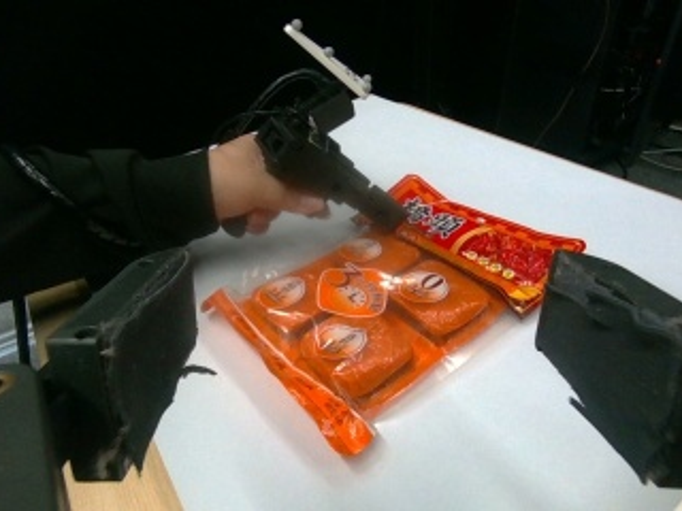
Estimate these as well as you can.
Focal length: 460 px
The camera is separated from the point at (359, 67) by 61.4 inches.
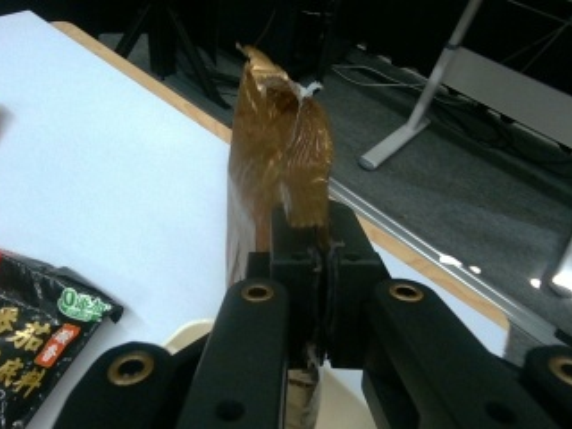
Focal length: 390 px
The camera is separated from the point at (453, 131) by 70.5 inches.
